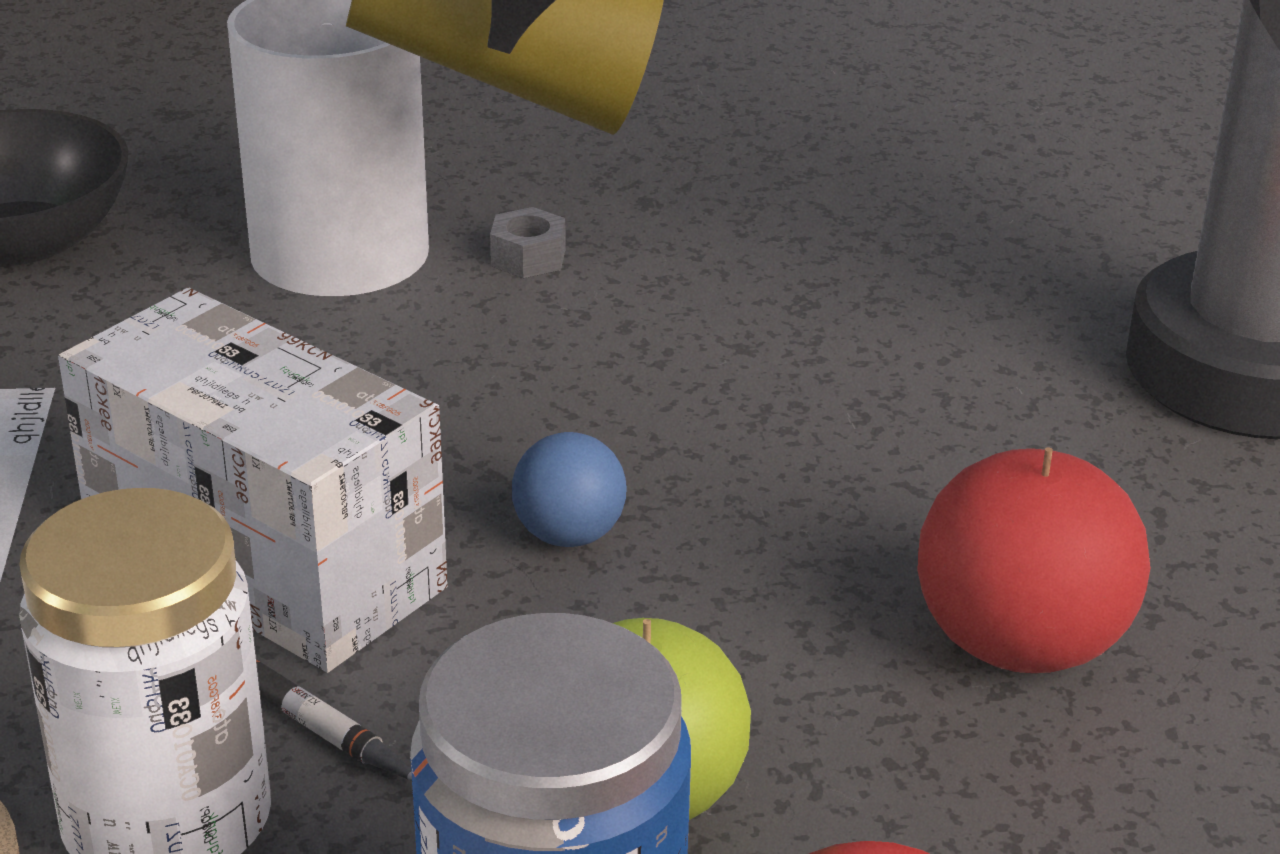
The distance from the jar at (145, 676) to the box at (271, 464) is 117 mm.
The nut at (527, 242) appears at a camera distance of 965 mm.
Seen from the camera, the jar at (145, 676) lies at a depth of 609 mm.
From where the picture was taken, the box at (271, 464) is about 709 mm away.
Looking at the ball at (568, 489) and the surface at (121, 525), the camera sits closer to the surface at (121, 525).
